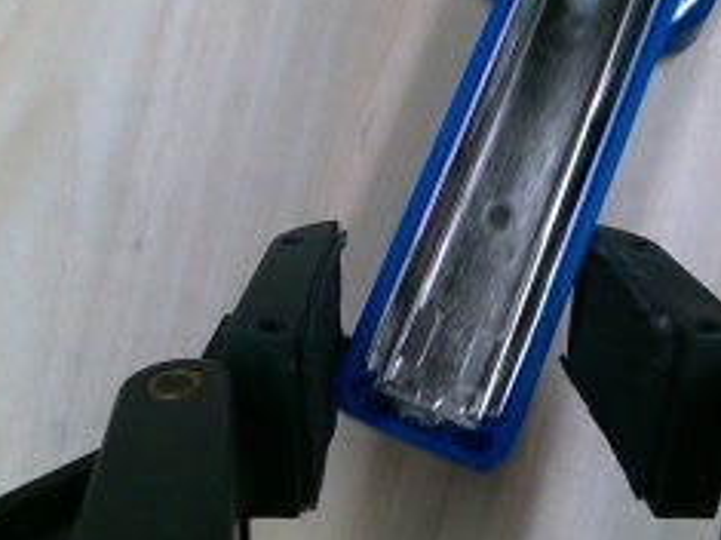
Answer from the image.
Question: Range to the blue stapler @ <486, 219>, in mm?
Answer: 96 mm

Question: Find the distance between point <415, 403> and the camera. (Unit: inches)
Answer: 3.7 in

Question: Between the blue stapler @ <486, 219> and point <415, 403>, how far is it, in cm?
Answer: 2.8 cm

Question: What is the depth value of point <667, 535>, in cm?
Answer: 11.7 cm

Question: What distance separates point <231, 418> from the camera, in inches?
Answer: 2.7 in

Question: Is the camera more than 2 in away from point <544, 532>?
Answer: yes

